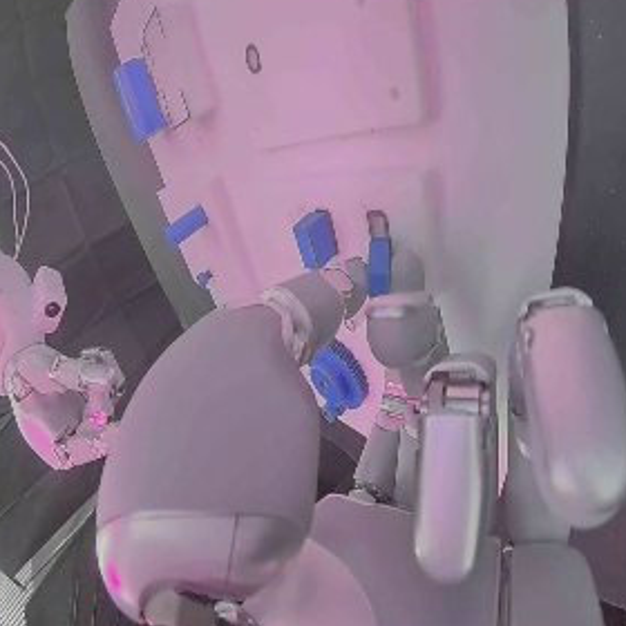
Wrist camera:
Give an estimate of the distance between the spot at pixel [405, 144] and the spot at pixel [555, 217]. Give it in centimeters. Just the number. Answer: 6.3
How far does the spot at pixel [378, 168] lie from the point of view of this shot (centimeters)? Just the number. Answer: 12.4
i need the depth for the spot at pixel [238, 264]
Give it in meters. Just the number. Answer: 0.266
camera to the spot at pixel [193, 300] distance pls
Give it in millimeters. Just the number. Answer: 525
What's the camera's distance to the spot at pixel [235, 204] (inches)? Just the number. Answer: 9.2
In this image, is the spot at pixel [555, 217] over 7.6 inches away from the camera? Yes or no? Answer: no
